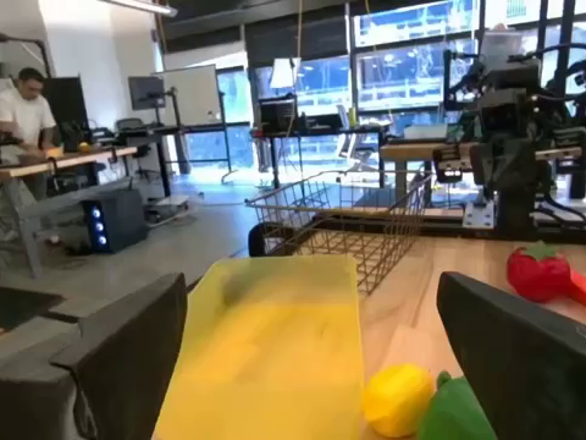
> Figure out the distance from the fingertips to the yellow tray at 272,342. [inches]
14.4
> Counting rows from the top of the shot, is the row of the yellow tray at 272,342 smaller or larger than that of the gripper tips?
larger
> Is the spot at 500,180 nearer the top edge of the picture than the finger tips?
yes
